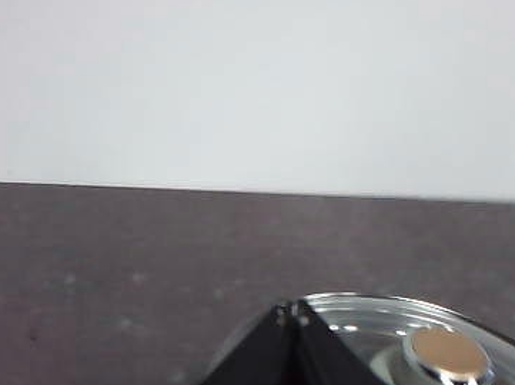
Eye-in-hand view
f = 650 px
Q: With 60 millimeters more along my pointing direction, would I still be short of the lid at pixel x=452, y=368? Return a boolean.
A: True
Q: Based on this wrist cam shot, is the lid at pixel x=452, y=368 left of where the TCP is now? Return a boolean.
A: False
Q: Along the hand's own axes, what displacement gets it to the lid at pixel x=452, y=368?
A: Right by 77 millimeters, down by 117 millimeters and forward by 146 millimeters
